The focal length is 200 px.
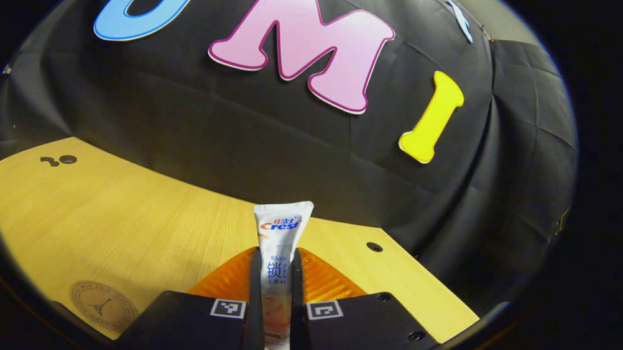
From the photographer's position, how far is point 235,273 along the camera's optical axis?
95mm

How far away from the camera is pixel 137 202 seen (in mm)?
274

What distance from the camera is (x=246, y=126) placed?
1.237 feet

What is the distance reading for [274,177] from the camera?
459mm

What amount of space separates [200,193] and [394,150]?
50.7cm

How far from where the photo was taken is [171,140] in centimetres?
35.5

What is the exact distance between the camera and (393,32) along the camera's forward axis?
0.34m

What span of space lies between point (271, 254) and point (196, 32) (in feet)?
1.41

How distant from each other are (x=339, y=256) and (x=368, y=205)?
210 millimetres

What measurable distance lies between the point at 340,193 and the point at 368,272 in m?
0.24

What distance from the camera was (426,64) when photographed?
1.303 ft

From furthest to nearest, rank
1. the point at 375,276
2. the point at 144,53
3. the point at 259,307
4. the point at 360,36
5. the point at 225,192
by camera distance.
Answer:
1. the point at 225,192
2. the point at 375,276
3. the point at 360,36
4. the point at 144,53
5. the point at 259,307

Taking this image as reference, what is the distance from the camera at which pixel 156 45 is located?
0.22 meters

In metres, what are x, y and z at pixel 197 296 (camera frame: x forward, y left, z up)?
(0.060, 0.046, -0.062)

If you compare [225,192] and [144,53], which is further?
[225,192]

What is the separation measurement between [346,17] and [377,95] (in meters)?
0.22

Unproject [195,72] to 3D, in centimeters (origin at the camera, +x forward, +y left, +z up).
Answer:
(28.6, 21.5, 22.5)

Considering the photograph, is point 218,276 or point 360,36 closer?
point 218,276

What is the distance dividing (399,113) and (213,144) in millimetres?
450

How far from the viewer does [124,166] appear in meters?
0.34

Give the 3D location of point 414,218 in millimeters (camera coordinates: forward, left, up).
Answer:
(670, -395, -190)

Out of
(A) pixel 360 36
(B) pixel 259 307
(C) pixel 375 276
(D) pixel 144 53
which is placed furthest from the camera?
(C) pixel 375 276
